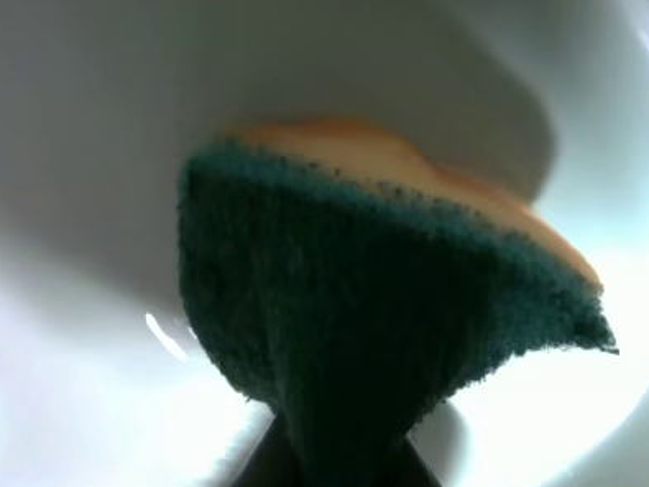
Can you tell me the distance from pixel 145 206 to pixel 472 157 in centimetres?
5.4

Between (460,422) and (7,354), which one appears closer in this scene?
(7,354)

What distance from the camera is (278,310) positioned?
0.249ft

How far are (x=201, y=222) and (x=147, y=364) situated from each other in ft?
0.11

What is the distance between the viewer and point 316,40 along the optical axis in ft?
0.25

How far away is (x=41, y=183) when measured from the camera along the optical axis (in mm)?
79

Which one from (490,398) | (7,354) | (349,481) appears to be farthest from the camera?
(490,398)

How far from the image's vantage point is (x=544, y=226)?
0.10 meters

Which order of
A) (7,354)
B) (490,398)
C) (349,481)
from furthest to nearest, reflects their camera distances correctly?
(490,398) → (7,354) → (349,481)

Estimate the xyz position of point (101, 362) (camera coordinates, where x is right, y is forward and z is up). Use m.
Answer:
(-0.040, 0.097, -0.022)

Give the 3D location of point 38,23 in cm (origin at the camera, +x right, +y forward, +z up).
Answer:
(-3.7, 6.9, 2.8)

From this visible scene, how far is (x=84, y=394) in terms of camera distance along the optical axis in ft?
0.33

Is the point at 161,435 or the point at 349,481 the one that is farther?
the point at 161,435

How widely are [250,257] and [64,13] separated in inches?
1.58

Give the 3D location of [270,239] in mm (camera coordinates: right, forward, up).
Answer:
(-8, 76, 1)

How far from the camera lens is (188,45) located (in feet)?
0.24

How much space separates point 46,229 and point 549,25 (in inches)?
3.28

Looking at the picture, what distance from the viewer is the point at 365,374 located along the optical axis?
0.238ft

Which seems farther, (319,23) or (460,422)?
(460,422)

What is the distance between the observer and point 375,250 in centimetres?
7.3

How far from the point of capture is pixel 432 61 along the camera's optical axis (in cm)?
8.0

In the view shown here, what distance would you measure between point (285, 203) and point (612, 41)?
0.190 ft

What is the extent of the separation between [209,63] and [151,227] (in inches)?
1.08
